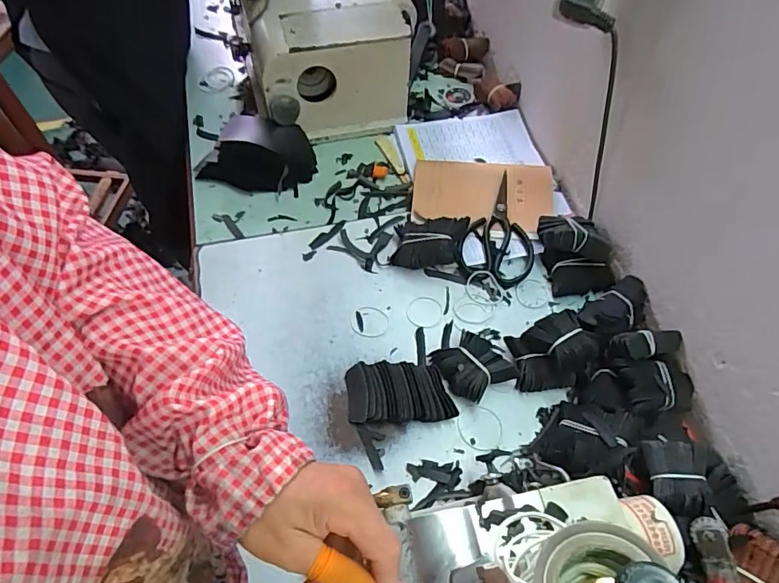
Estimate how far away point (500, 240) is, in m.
0.659
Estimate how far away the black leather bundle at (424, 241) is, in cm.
65.8
